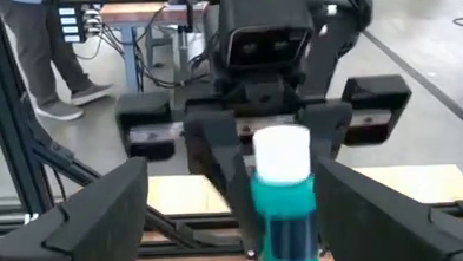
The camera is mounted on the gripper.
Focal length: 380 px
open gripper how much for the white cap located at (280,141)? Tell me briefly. Close to 2.6 centimetres.
